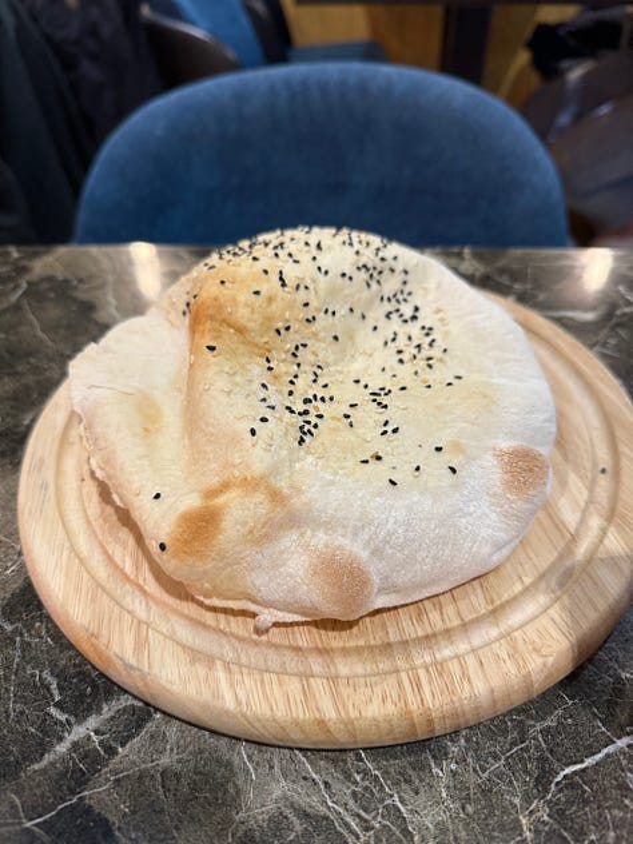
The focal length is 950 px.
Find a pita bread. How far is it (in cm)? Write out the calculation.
Pixel: (319, 425)
Opposite edges: (75, 409), (552, 445)
Apparent span = sqrt((552 - 75)^2 + (445 - 409)^2) = 478 px
True span ≈ 25.3 cm
Distance from the camera = focal length * true span / apparent span = 950 * 25.3 / 478 = 50.3 cm
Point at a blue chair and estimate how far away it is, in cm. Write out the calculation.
Pixel: (323, 162)
Opposite edges: (95, 162), (548, 162)
Apparent span = 548 - 95 = 453 px
True span ≈ 39.1 cm
Distance from the camera = focal length * true span / apparent span = 950 * 39.1 / 453 = 82.0 cm
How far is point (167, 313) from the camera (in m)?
0.584
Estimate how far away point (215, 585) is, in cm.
46.5
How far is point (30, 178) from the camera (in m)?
1.126
